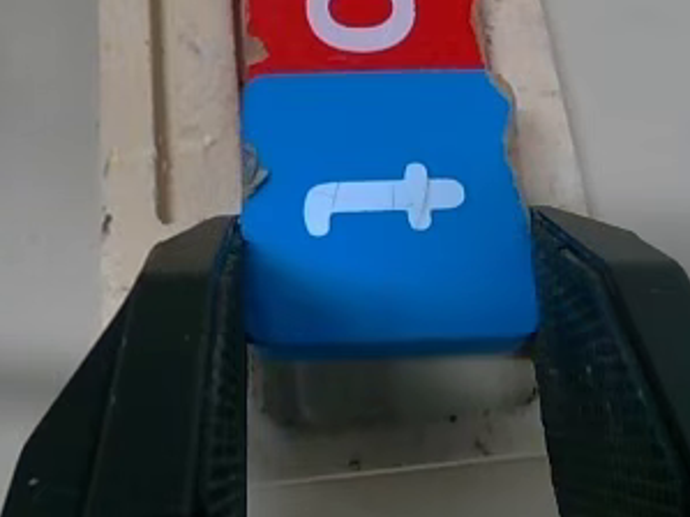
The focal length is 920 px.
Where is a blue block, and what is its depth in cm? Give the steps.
Location: (384, 218)
Edges: (383, 71), (392, 355)
Size in the image = √((392 - 383)² + (355 - 71)²) = 284 px
Physical size ≈ 3.1 cm
Distance from the camera = focal length · physical size / size in the image = 920 · 3.1 / 284 = 10.0 cm
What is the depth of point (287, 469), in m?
0.10
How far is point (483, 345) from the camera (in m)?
0.09
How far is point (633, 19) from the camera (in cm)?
12.3
